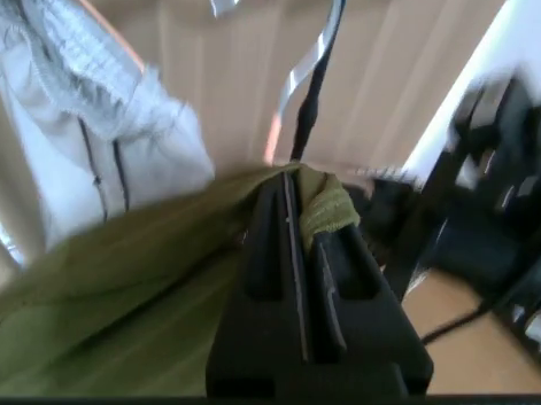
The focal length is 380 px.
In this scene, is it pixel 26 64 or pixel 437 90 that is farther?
pixel 437 90

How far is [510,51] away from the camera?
3.173ft

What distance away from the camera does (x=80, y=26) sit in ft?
1.404

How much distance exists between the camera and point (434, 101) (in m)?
1.098

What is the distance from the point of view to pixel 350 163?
119.5cm

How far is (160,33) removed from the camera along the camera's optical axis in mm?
669

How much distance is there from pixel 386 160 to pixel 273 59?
0.616 metres

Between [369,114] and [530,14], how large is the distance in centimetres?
43.4

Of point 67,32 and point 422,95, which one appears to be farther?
point 422,95

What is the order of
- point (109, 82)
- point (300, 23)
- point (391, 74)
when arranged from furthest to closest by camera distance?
point (391, 74)
point (300, 23)
point (109, 82)

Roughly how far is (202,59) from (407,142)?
75.2 centimetres

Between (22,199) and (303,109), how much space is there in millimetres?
623

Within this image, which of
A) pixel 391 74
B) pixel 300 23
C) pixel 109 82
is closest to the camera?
pixel 109 82

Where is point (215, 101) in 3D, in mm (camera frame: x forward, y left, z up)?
(824, 122, 223)

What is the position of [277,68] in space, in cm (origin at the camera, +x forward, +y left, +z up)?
(81.0, -1.4, 29.2)

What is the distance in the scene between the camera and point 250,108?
866mm

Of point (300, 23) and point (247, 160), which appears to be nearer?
point (300, 23)

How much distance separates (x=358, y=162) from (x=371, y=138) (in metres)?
0.100

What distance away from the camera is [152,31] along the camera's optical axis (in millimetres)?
660

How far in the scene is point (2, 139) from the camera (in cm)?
68.0

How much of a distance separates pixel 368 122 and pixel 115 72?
31.35 inches

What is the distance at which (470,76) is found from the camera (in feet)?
3.458

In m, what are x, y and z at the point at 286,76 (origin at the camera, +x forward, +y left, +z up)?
(0.831, -0.035, 0.281)
